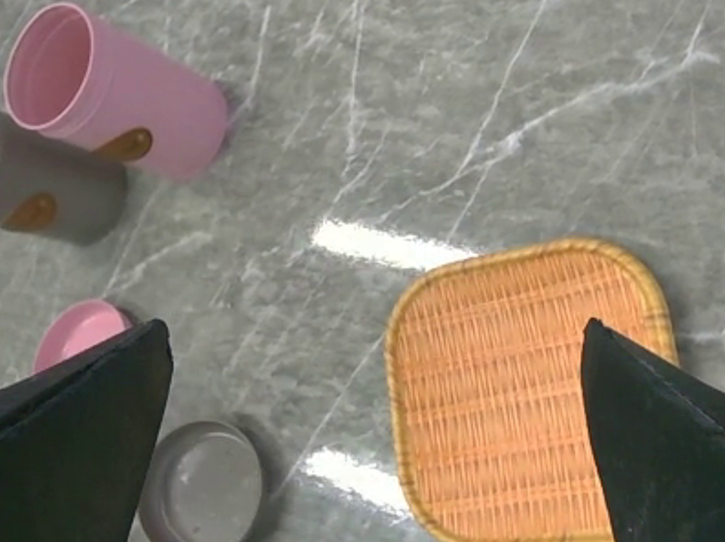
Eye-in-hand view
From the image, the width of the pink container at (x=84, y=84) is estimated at 97 mm.
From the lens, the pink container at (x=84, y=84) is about 540 mm away.
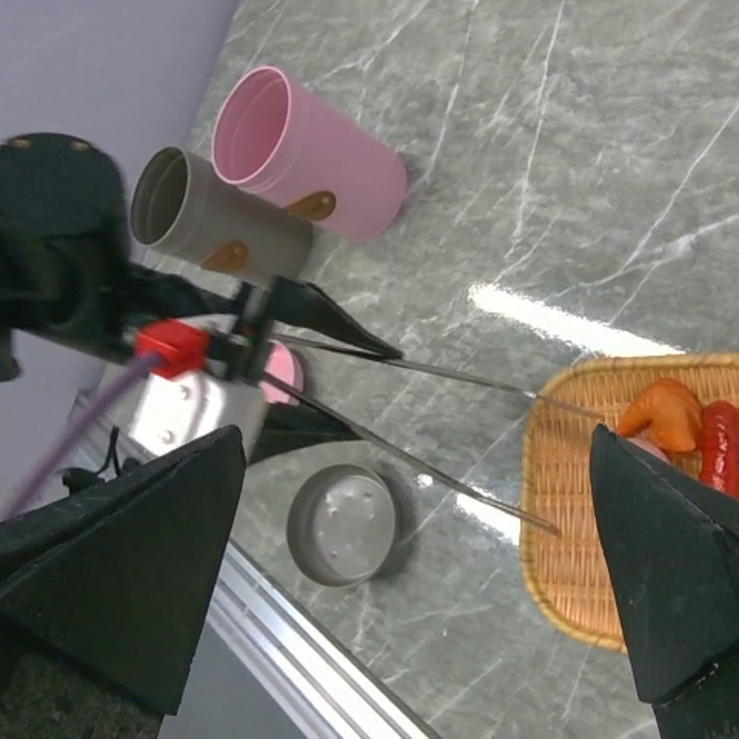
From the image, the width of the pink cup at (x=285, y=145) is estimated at 101 mm.
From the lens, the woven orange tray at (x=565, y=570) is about 438 mm away.
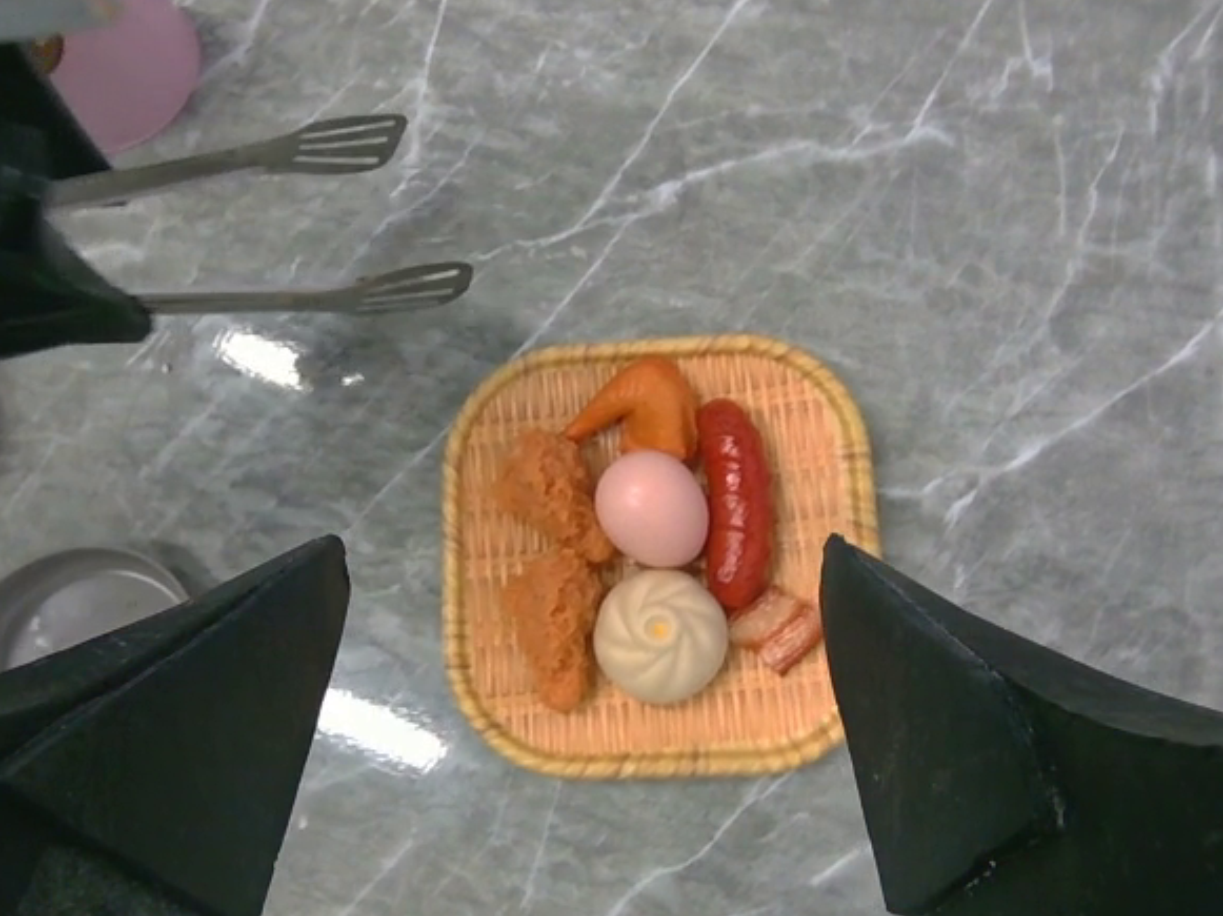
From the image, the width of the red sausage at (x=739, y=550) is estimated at 27 mm.
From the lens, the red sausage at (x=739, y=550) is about 367 mm away.
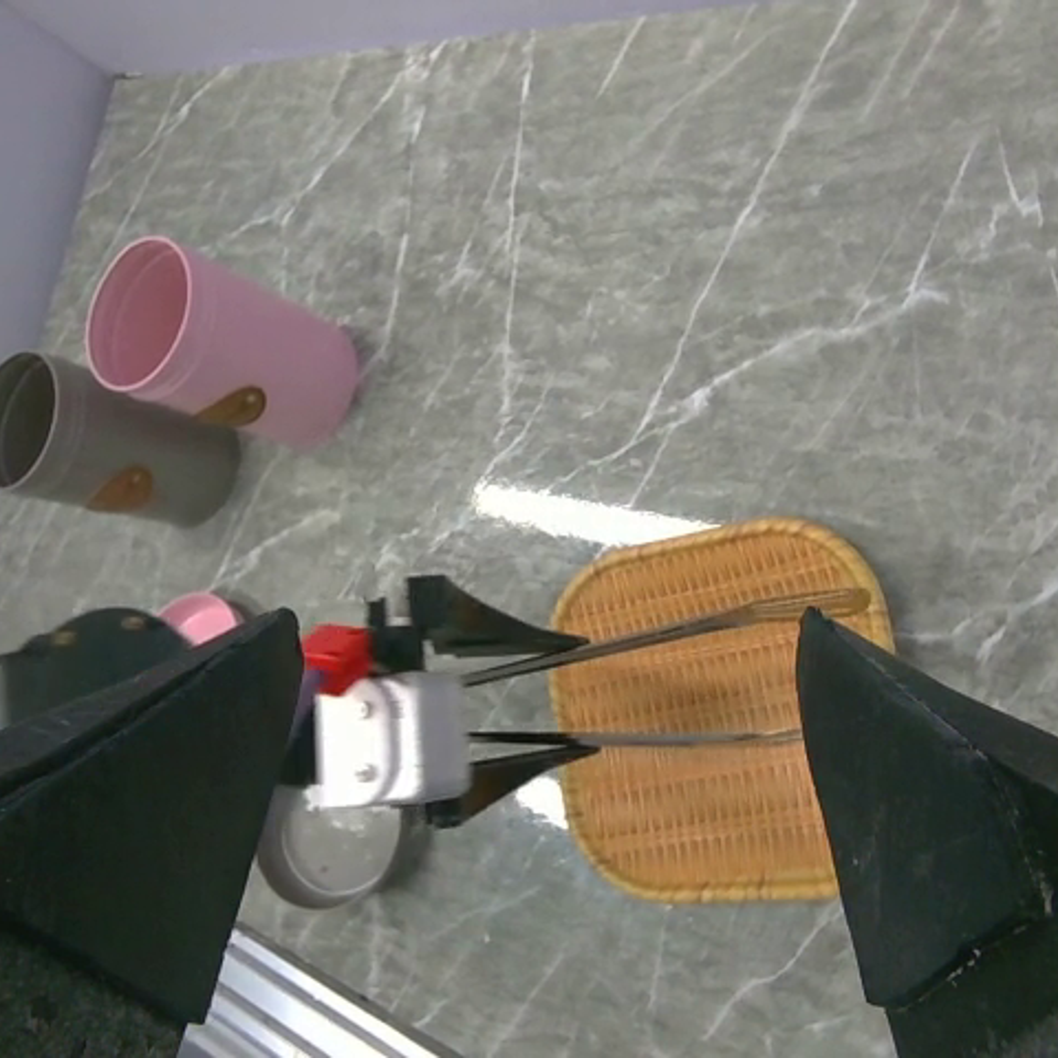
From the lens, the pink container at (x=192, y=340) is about 545 mm away.
